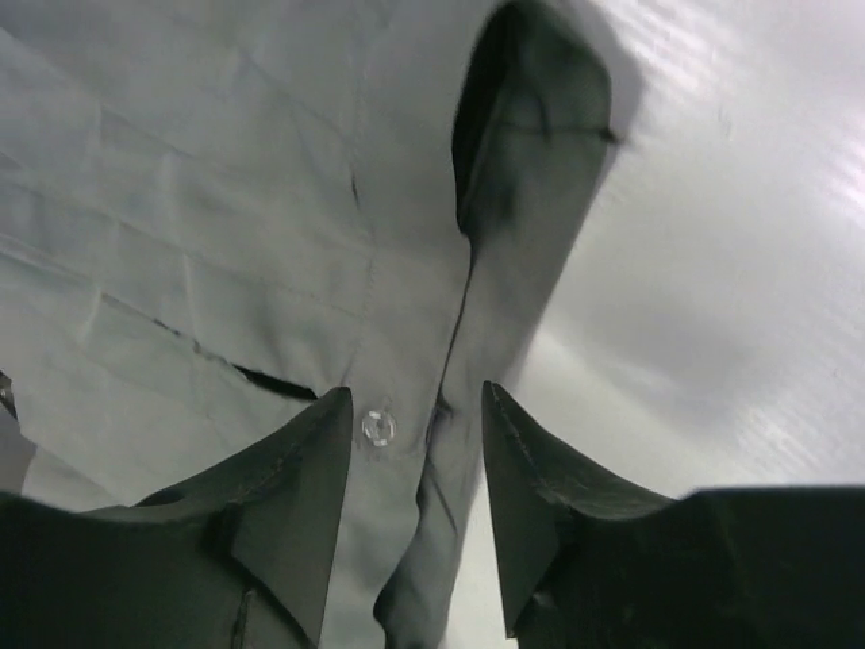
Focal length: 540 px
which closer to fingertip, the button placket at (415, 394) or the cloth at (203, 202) button placket
